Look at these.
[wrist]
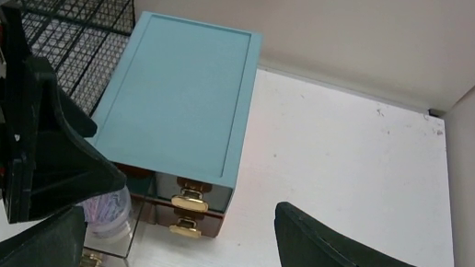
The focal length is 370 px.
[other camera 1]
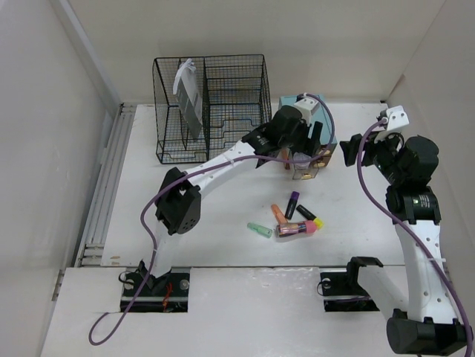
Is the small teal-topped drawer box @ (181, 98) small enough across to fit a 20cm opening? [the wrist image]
yep
